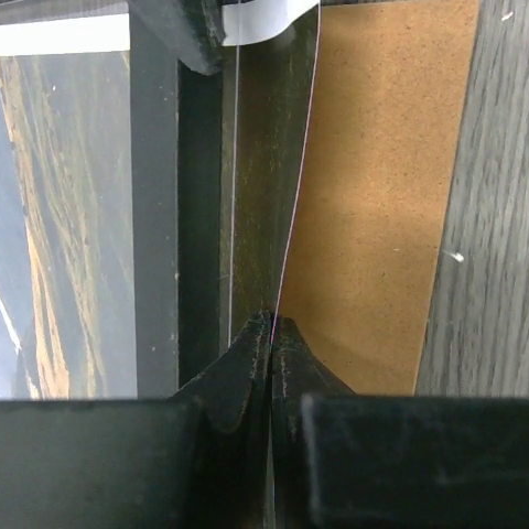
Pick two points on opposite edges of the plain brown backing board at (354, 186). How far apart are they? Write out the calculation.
Physical span ≈ 4.2 cm
Edges: (302, 179), (446, 200)
Span in pixels = √((446 − 302)² + (200 − 179)²) = 146 px
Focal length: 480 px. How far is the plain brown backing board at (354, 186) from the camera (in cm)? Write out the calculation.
Distance from the camera = focal length × physical span ÷ span in pixels = 480 × 4.2 ÷ 146 = 13.8 cm
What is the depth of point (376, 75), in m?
0.130
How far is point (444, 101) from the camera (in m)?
0.123
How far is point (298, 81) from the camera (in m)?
0.139
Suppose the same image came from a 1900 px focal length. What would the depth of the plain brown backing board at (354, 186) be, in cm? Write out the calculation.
Distance from the camera = focal length × physical span ÷ span in pixels = 1900 × 4.2 ÷ 146 = 54.7 cm
